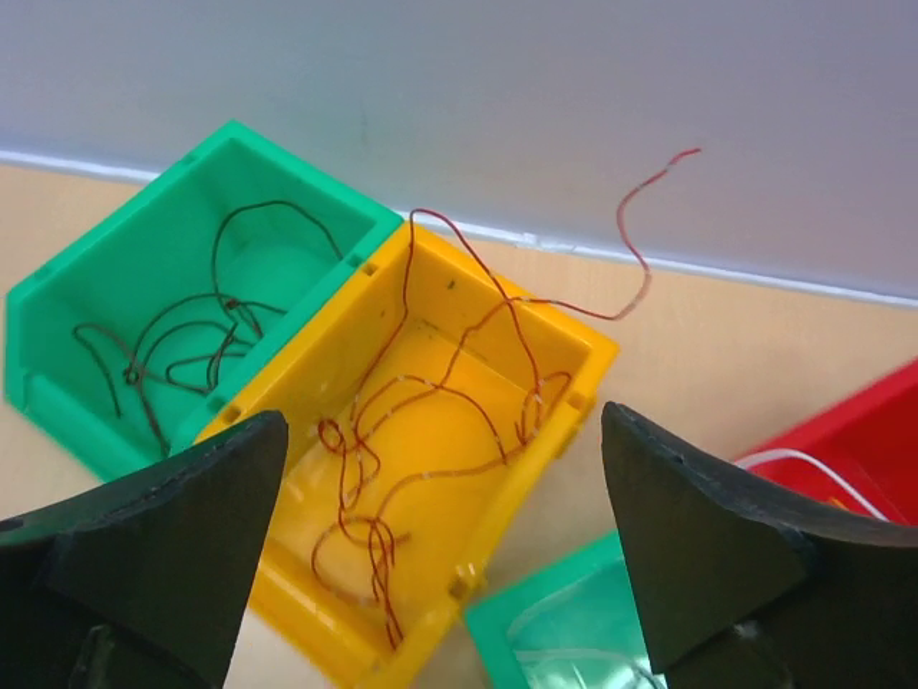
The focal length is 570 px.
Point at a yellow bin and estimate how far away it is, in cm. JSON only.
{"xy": [456, 516], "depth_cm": 28.1}
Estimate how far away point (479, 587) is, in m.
0.202
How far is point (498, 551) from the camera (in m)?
0.280
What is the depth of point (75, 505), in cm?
8.5
